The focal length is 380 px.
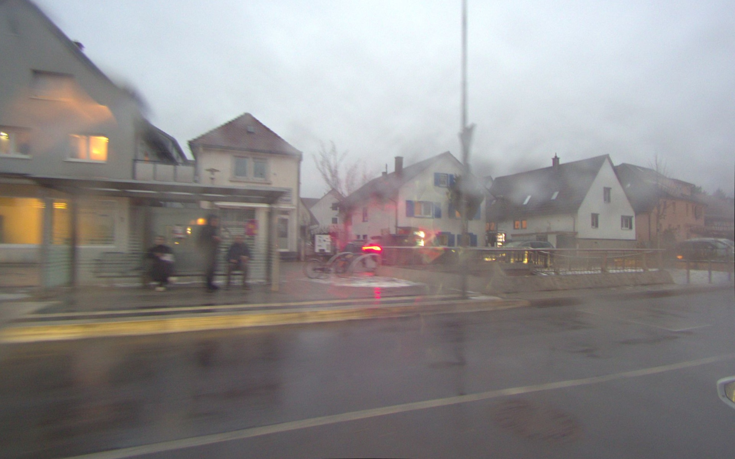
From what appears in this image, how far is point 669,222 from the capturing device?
46.0 m

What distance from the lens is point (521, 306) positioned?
8089 mm

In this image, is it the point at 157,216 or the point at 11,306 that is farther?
the point at 157,216

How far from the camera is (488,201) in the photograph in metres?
29.5

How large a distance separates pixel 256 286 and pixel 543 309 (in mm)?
7276

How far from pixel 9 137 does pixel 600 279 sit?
83.5 feet

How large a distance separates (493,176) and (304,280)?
42.3 meters

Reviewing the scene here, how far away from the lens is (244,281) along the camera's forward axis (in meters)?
9.27

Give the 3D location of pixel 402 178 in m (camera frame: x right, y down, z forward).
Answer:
(2.35, -3.79, 27.58)

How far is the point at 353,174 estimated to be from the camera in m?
15.0

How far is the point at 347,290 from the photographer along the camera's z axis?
845cm

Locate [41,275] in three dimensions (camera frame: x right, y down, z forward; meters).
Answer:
(-6.43, 0.81, 7.37)

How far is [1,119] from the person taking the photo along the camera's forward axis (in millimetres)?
17682

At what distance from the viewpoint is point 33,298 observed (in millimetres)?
6567

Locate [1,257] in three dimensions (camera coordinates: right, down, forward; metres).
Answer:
(-17.11, 1.15, 17.47)

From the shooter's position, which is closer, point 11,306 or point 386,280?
point 11,306

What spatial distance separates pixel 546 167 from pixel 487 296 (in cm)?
3780

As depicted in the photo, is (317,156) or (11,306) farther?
(317,156)

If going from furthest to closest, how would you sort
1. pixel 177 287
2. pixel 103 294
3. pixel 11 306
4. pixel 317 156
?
pixel 317 156 → pixel 177 287 → pixel 103 294 → pixel 11 306

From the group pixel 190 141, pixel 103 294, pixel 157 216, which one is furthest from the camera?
pixel 190 141

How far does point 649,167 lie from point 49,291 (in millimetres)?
27255

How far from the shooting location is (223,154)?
70.8 ft

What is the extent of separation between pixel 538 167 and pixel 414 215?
2185 centimetres
